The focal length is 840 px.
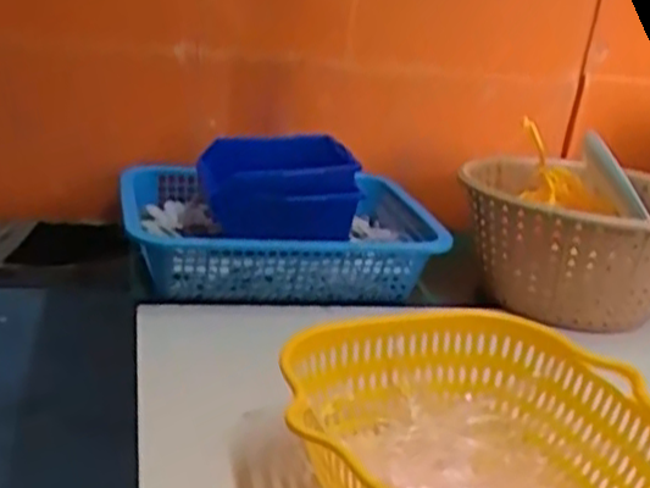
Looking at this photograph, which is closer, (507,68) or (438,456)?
(438,456)

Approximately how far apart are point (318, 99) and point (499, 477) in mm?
524

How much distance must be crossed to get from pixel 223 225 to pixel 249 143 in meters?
0.114

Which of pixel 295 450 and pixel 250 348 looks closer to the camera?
pixel 295 450

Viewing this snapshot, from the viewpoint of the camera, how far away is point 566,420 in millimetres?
524

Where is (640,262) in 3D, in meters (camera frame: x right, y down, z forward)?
(0.271, 0.016, 0.720)

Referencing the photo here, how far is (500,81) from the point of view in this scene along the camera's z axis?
3.277ft

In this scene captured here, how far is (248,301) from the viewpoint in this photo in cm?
74.0

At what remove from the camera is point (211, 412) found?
576 mm

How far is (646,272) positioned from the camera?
734 mm

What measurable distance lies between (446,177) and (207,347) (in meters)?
0.502

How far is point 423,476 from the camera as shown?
498 mm

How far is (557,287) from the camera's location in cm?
74.0

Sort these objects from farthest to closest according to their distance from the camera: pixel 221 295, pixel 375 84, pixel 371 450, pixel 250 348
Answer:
pixel 375 84
pixel 221 295
pixel 250 348
pixel 371 450

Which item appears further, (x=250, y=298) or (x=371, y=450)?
(x=250, y=298)

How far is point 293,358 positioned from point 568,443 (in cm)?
17.8

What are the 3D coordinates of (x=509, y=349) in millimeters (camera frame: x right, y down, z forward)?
(125, 71, 568)

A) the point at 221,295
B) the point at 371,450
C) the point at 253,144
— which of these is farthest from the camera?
the point at 253,144

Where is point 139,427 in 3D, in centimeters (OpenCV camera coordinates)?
(-12.3, 12.2, 55.6)

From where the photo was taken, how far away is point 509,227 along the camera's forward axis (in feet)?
2.461

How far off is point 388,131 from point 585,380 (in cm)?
52.6

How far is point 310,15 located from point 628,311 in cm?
41.3

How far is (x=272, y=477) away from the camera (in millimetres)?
505
